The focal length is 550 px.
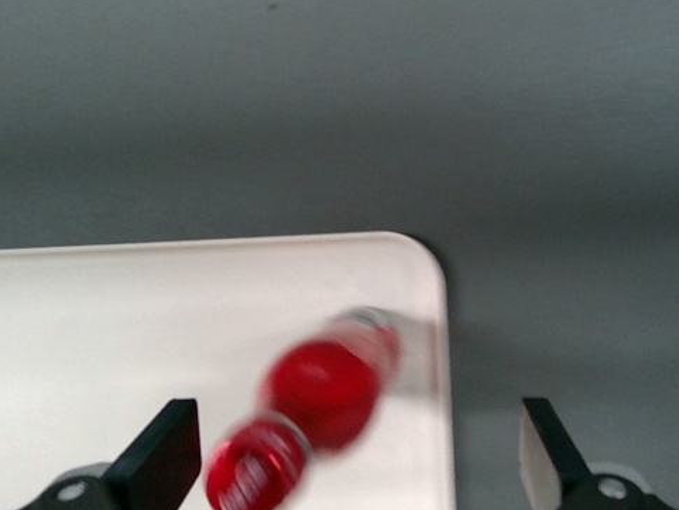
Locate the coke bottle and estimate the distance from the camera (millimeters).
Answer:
(308, 413), 209 millimeters

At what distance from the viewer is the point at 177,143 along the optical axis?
360 millimetres

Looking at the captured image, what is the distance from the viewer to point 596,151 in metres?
0.313

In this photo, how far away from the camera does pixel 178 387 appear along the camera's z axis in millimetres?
364

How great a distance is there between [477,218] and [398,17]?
0.444ft

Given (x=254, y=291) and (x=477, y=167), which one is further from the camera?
(x=254, y=291)

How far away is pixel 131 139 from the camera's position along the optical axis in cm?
36.5

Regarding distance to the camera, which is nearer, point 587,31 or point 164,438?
point 164,438

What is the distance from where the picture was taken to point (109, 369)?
37.3 centimetres

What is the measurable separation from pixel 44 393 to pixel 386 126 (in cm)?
28.5

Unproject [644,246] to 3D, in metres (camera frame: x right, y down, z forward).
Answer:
(0.183, -0.005, 0.311)

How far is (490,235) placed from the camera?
327 millimetres

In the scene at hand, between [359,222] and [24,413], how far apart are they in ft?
0.844

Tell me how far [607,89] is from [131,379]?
352 mm

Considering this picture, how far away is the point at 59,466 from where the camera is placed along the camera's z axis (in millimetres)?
381

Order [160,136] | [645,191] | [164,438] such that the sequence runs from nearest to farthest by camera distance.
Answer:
[164,438] < [645,191] < [160,136]

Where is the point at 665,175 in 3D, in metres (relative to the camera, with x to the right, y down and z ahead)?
(0.195, -0.047, 0.307)

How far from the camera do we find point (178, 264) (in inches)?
14.23

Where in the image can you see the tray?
[100,351]
